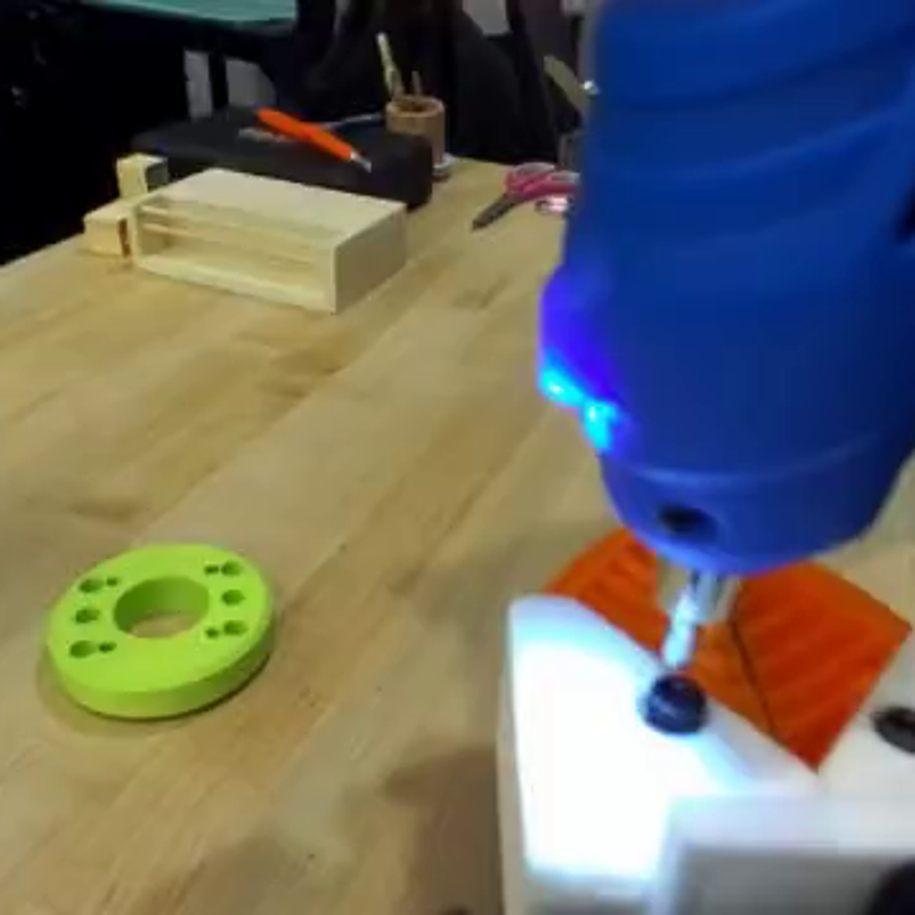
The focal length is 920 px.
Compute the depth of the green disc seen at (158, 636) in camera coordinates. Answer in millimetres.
386 millimeters

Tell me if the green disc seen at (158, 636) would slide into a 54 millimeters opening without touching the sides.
no

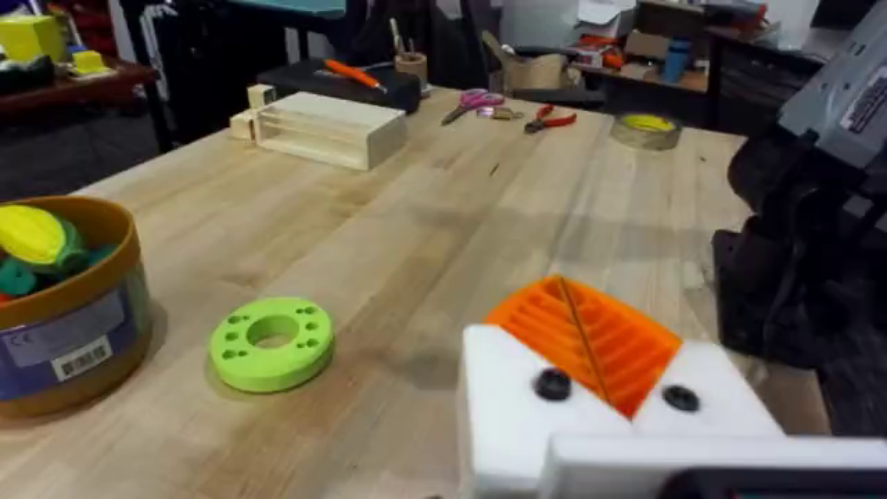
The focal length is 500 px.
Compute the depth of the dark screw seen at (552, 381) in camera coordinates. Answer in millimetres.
115 millimeters

